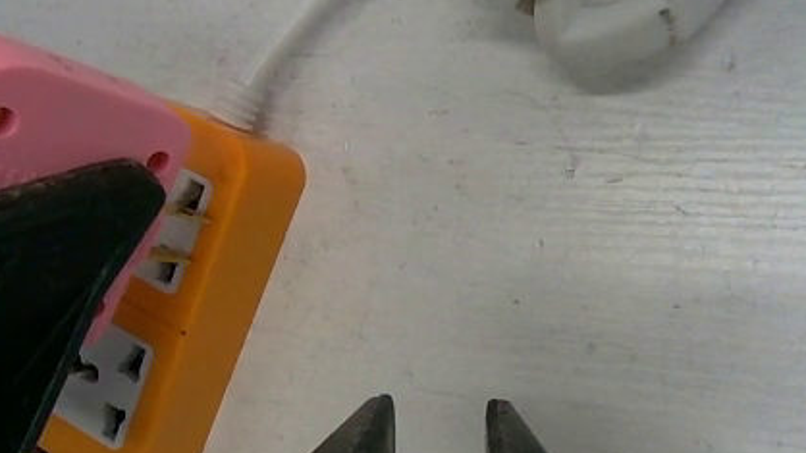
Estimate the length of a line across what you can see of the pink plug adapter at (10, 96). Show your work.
Real size ≈ 2.7 cm
Edges: (3, 37), (21, 183)
Apparent size = √((21 - 3)² + (183 - 37)²) = 147 px
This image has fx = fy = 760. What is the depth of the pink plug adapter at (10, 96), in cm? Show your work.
Distance = focal length · real size / apparent size = 760 · 2.7 / 147 = 14.0 cm
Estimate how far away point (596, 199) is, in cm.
20.2
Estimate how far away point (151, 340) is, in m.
0.211
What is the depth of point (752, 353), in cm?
19.3
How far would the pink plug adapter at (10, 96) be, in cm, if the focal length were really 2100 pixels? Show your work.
Distance = focal length · real size / apparent size = 2100 · 2.7 / 147 = 38.6 cm
